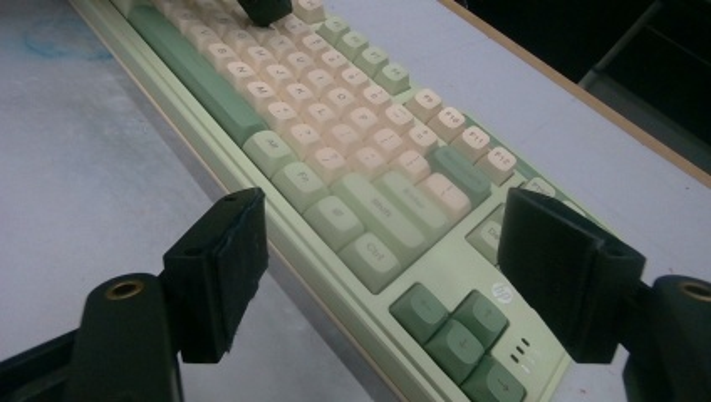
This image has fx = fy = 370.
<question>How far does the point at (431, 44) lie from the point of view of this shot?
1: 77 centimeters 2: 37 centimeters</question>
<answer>2</answer>
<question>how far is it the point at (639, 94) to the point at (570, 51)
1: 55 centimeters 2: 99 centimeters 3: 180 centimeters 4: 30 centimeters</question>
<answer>4</answer>
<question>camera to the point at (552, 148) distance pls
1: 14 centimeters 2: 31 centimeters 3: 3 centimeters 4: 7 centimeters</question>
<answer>2</answer>
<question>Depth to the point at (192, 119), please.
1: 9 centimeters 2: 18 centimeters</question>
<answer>2</answer>
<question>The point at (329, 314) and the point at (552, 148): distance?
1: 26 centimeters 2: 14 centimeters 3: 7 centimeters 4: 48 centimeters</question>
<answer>1</answer>
